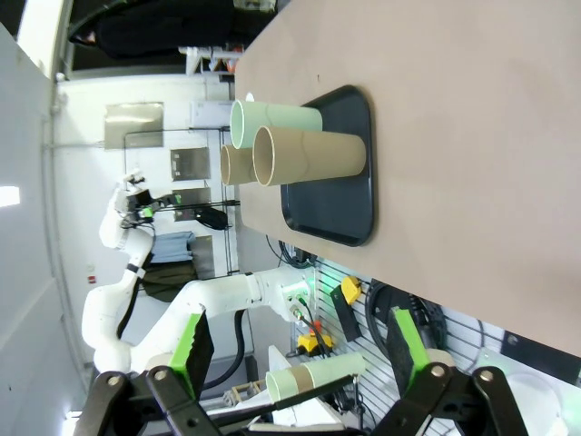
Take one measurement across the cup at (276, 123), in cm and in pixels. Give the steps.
True span ≈ 17.0 cm
Edge pixels: (231, 123), (321, 123)
Span in the image = 321 − 231 = 90 px
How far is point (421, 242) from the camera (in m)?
0.409
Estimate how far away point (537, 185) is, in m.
0.252
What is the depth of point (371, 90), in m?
0.462
